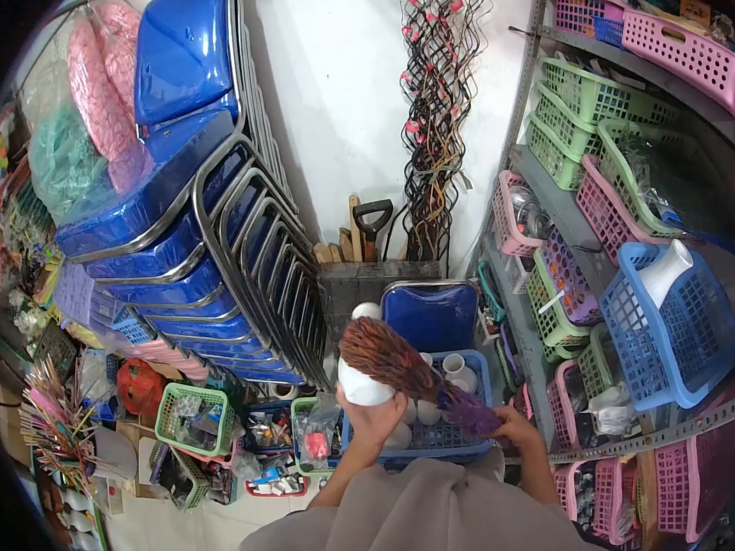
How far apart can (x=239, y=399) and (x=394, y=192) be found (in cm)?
132.5

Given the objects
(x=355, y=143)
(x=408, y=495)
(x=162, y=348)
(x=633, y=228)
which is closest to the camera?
(x=408, y=495)

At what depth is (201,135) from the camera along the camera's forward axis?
0.388m

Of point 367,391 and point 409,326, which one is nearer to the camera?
point 367,391

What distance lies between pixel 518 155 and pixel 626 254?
576 millimetres

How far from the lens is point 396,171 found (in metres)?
0.952

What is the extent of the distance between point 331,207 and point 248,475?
4.397 feet

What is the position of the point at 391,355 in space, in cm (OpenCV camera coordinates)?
(3.0, 10.4, 35.7)

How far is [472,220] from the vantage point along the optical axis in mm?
1157

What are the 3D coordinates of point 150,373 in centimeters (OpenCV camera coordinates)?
(-122.8, 53.8, 115.2)

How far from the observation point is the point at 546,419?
26.43 inches

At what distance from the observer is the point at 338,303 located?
1.086 meters

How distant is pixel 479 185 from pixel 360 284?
0.606 m

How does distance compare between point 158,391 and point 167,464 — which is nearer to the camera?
point 167,464

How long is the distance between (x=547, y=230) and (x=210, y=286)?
94.1 centimetres

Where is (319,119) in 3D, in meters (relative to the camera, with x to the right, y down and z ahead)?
(-0.167, -0.498, 0.796)

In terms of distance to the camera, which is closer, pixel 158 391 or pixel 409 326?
pixel 409 326

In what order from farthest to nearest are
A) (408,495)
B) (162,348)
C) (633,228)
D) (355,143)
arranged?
(162,348) → (355,143) → (633,228) → (408,495)

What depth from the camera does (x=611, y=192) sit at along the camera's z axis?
423mm

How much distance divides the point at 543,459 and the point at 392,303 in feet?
2.208

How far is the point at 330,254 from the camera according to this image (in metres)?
1.074

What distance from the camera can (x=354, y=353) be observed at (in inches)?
13.90

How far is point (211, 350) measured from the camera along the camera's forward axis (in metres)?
0.758
